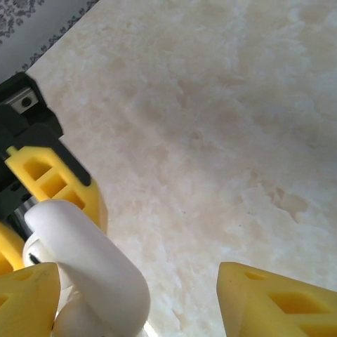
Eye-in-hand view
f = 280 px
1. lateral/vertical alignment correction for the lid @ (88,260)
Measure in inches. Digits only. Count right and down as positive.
(-0.6, -0.3)
